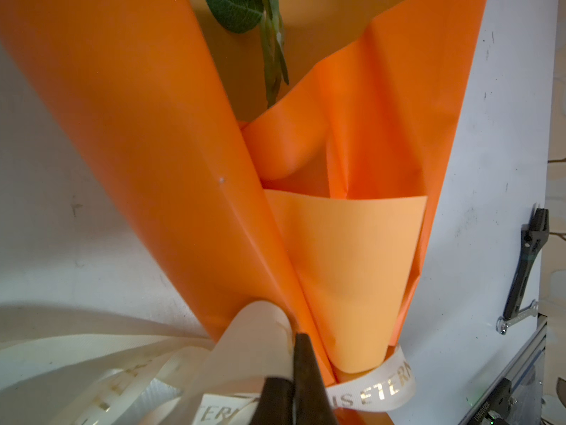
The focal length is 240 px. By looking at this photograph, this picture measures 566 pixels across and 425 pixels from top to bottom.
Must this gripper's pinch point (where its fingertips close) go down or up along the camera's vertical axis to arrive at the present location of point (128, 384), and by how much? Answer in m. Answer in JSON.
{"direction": "down", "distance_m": 0.041}

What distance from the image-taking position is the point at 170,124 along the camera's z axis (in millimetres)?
67

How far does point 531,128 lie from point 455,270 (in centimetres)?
27.8

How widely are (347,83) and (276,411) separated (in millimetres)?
136

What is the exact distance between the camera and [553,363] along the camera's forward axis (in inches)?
20.04

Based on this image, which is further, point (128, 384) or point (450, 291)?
point (450, 291)

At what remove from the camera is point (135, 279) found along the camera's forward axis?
13.7 cm

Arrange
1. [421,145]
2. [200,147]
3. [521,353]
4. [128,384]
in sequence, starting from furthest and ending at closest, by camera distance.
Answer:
[521,353] → [128,384] → [421,145] → [200,147]

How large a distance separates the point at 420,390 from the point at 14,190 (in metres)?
0.401

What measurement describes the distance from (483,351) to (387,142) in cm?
42.7

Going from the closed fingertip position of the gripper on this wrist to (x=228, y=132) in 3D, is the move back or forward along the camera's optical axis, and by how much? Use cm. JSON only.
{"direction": "back", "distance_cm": 2.1}

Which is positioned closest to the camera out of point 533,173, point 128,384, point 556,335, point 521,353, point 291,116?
point 291,116

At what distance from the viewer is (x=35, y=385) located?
124 mm

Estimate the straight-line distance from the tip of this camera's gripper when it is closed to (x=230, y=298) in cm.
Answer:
3.1

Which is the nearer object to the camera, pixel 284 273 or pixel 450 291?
pixel 284 273

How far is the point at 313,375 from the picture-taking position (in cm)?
7.0

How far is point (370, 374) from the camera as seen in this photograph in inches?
5.08

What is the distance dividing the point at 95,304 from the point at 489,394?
0.575m

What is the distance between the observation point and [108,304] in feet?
0.436

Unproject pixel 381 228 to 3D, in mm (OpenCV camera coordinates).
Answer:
(37, 6, 87)

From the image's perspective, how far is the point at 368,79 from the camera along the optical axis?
12.4cm

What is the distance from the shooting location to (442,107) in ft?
0.379

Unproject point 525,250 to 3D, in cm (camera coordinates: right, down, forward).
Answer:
(41.6, 6.0, 38.2)

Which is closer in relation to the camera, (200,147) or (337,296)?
(200,147)

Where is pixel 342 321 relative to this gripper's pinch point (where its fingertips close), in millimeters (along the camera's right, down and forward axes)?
(24, -3, 16)

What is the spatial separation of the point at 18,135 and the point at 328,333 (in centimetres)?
16.6

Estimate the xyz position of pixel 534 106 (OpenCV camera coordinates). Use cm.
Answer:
(40.6, -16.0, 36.0)
